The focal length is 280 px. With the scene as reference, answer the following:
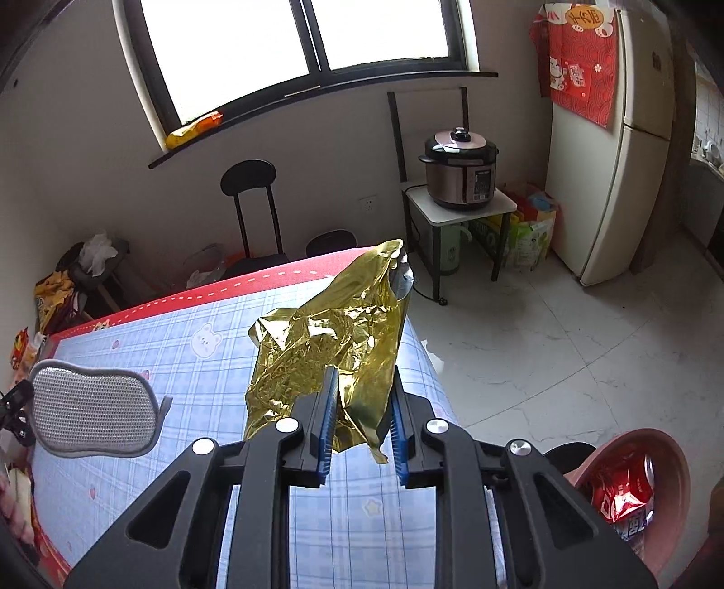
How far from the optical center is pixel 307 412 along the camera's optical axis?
8.7 centimetres

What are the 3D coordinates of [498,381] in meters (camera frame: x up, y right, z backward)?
(-0.303, 0.528, -0.940)

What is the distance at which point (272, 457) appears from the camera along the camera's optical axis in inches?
2.51

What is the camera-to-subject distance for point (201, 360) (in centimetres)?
34.0

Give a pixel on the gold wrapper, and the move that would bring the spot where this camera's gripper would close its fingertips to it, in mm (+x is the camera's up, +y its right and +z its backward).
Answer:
(332,344), offset (16, -14, -4)

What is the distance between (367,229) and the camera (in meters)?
1.37

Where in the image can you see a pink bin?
(652, 446)

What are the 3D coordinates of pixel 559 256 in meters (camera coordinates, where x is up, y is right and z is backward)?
(0.243, 1.079, -1.212)

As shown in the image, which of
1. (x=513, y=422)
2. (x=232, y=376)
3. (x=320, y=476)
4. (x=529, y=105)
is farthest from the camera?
(x=529, y=105)

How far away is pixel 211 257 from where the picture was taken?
1.19 m

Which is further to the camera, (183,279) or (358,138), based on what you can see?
(183,279)

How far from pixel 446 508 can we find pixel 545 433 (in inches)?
41.16

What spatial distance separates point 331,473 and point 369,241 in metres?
1.29

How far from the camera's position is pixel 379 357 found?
105 millimetres

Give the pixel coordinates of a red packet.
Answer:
(622, 494)

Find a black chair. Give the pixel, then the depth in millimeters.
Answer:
[249, 176], 870 millimeters

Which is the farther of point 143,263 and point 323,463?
point 143,263

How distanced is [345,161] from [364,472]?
45.52 inches

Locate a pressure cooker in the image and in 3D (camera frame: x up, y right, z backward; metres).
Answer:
(461,170), at (0.435, 0.334, -0.807)

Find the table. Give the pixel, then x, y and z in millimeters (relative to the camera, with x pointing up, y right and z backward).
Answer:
[217, 362], at (-82, -192, -333)

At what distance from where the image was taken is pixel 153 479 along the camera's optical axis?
0.22 m

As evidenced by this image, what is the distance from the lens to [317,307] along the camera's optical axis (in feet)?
0.49

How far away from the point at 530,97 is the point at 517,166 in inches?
16.01
